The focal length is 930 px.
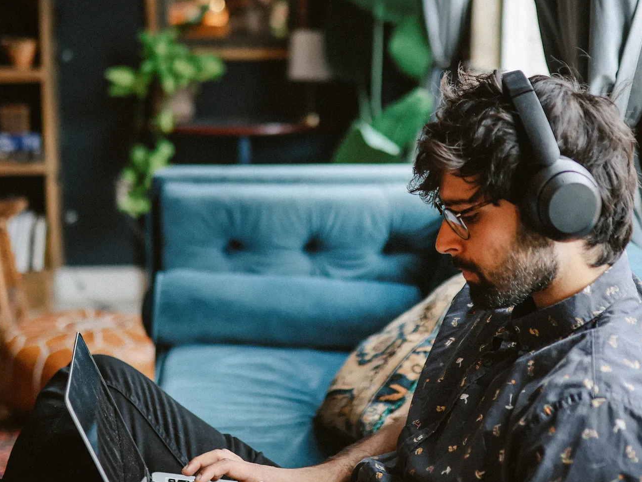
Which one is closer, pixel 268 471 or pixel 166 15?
pixel 268 471

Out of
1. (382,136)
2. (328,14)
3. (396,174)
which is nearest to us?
(396,174)

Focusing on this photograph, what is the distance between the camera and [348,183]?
102 inches

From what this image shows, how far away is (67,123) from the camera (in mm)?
4473

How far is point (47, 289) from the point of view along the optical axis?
4.33 meters

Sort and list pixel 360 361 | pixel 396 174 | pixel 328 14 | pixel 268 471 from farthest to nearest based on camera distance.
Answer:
pixel 328 14
pixel 396 174
pixel 360 361
pixel 268 471

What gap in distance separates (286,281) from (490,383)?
1.25m

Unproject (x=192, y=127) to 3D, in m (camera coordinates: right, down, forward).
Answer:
(-0.57, -0.50, 4.15)

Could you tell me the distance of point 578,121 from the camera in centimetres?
116

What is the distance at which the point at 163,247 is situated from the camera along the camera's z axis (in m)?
2.58

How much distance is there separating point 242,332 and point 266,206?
0.36 m

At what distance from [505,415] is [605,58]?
840mm

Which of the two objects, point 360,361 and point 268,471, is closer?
point 268,471

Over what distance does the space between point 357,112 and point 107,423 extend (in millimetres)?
3363

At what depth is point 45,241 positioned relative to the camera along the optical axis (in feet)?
14.4

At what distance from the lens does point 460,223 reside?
1.19 meters

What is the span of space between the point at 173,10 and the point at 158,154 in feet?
2.77

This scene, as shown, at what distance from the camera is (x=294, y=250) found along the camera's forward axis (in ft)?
8.33

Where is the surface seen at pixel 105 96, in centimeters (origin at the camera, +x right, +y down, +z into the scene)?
(-101, -68, 446)

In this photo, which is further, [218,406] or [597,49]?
[218,406]

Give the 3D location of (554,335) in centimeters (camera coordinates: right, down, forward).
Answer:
(29, 12, 113)

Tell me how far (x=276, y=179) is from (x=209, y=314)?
464mm

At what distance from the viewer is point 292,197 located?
8.32ft
